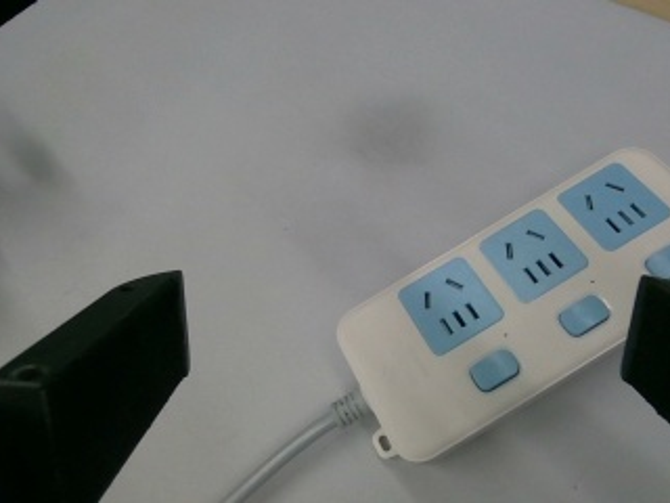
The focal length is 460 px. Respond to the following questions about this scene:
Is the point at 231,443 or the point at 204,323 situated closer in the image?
the point at 231,443

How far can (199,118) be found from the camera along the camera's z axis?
32.9cm

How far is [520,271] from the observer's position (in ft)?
0.623

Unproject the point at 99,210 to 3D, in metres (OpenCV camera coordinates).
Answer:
(-0.159, -0.028, 0.316)

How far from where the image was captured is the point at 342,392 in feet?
0.711

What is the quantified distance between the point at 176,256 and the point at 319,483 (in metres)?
0.154

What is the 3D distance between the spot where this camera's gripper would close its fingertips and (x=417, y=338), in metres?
0.086

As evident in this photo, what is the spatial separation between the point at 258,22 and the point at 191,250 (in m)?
0.198

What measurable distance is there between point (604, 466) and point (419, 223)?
137mm

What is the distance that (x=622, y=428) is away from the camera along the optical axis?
179 mm

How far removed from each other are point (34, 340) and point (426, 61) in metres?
0.299

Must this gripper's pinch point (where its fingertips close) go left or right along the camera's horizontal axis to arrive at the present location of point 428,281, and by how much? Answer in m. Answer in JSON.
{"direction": "right", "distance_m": 0.027}

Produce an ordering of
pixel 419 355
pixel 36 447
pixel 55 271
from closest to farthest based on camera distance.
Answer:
pixel 36 447 → pixel 419 355 → pixel 55 271

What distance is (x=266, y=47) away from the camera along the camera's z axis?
1.123ft

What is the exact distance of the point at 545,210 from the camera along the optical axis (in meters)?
0.198

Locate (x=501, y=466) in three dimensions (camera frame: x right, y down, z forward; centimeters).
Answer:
(6.9, 8.9, 18.5)

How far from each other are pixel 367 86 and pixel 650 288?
246 millimetres

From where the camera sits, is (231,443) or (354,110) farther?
(354,110)

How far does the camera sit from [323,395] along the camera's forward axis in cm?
21.9

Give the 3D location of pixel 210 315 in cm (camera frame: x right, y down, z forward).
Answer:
(-6.9, 3.5, 25.6)

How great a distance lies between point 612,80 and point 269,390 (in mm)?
252

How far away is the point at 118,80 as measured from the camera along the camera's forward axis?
14.74 inches

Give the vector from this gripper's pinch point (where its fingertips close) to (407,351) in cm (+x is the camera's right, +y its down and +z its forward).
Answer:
(1.6, 3.5, 7.7)

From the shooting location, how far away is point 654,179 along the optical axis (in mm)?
191

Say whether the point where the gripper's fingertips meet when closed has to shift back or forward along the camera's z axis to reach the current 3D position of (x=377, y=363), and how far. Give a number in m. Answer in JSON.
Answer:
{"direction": "forward", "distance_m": 0.079}

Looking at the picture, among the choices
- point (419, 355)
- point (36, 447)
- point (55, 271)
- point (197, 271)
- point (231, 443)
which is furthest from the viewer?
point (55, 271)

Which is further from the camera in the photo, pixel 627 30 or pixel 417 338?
pixel 627 30
